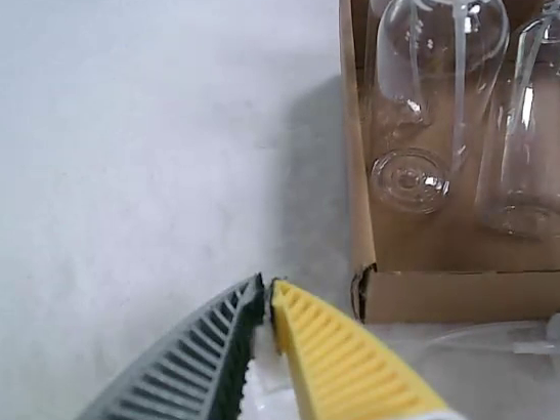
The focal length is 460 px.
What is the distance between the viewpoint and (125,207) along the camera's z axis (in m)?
0.248

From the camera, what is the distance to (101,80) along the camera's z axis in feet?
0.960

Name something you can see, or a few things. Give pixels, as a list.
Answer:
- box [360,209]

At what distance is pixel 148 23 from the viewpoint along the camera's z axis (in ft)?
1.034

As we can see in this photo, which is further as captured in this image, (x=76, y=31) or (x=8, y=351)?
(x=76, y=31)

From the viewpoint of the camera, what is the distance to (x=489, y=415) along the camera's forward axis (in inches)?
7.46

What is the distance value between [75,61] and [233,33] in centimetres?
10.5

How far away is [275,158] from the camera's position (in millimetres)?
259

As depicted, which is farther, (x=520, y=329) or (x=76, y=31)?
(x=76, y=31)

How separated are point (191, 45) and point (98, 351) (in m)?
0.195

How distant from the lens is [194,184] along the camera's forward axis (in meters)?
0.253

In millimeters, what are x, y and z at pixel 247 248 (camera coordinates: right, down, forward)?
(-17, 19, 236)

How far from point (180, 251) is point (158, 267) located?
13mm

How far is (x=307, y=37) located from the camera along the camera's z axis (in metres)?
0.304

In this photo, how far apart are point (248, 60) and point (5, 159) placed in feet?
0.506

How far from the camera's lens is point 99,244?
0.785 feet

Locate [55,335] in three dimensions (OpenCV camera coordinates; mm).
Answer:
(-104, 58, 220)
